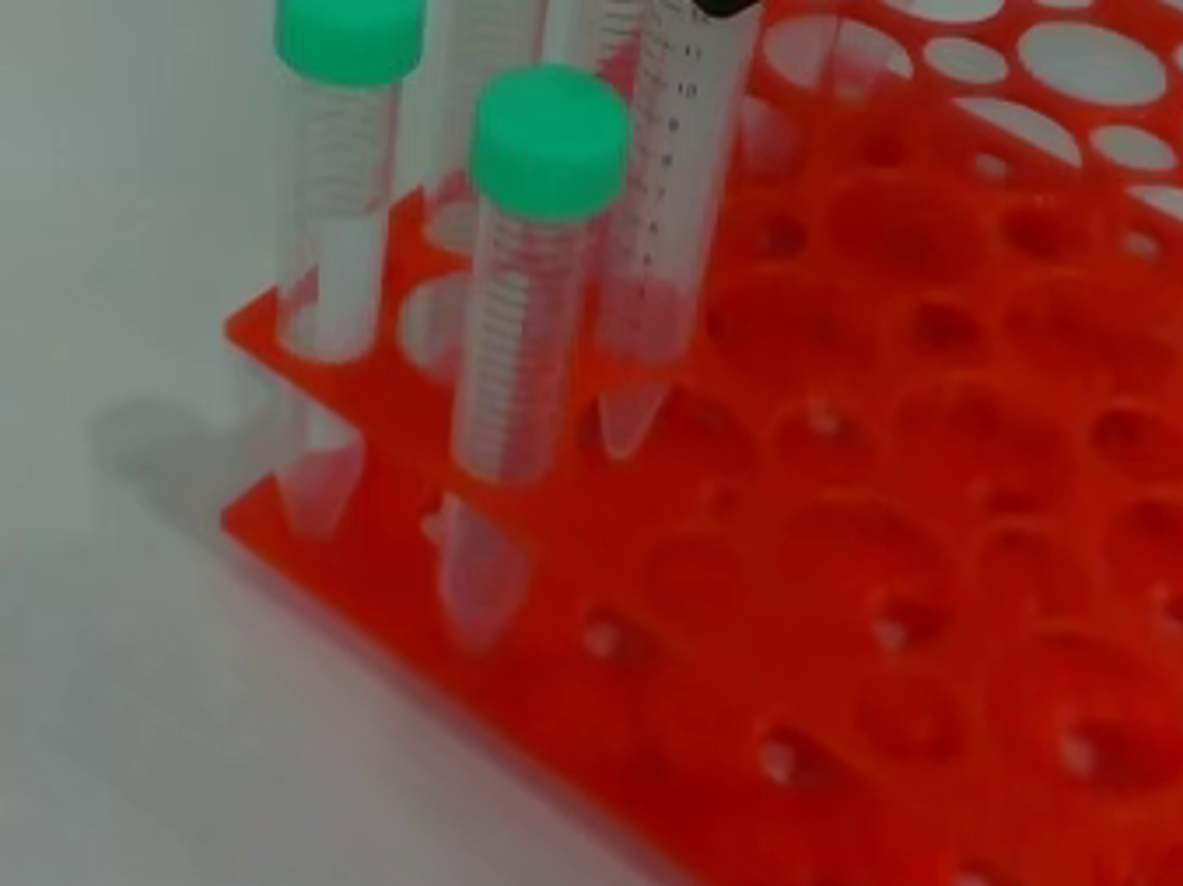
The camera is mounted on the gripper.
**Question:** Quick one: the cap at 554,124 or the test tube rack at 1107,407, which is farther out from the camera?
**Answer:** The test tube rack

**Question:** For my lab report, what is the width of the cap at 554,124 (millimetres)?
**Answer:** Approximately 20 mm

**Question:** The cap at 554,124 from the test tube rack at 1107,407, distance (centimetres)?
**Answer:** Approximately 13.2 cm

